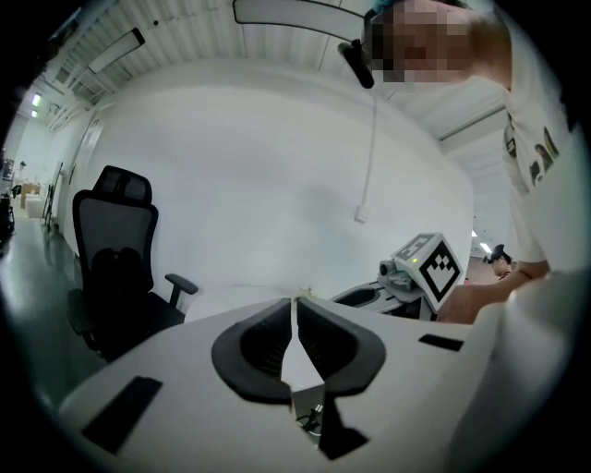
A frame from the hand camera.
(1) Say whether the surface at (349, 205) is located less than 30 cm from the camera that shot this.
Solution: Nope
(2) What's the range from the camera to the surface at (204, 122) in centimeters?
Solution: About 66.4 cm
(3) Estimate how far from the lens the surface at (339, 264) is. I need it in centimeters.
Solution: About 75.9 cm
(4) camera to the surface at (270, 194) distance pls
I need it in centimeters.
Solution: About 72.5 cm
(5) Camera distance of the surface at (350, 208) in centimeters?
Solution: About 77.8 cm
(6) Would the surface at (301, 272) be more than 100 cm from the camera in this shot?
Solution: Nope
